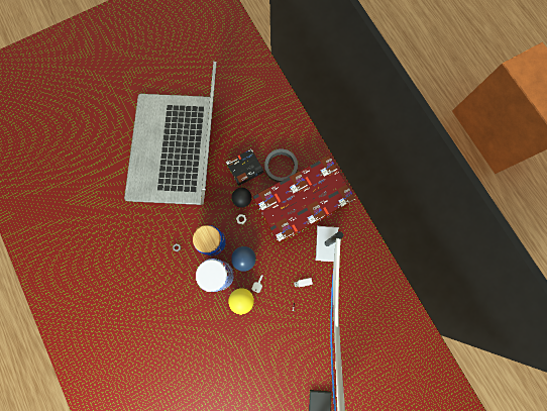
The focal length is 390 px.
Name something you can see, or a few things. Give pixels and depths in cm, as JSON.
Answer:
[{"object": "box", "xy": [244, 167], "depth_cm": 110.1}, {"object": "ball", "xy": [241, 301], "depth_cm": 99.6}]

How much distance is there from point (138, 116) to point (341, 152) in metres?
0.952

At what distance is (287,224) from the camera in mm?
1023

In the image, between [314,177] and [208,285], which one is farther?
[314,177]

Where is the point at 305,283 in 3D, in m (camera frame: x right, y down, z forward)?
(0.087, 0.212, 1.060)

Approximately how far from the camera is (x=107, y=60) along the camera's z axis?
1.197 m

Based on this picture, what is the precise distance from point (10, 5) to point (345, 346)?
8.509ft

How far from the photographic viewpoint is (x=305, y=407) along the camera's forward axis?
1.012 metres

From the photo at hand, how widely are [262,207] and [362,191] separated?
85.9 cm

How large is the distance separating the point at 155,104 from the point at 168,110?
0.042 meters

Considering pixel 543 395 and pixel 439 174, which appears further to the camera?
pixel 543 395

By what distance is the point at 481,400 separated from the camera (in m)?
1.821

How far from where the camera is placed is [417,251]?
1.517 meters

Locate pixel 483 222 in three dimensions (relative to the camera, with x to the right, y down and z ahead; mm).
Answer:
(541, 44, 987)

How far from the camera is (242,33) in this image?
1.211 metres

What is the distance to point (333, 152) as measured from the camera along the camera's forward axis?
1.890m

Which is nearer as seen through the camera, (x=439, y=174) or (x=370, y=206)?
(x=439, y=174)

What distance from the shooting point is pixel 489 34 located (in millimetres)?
2170
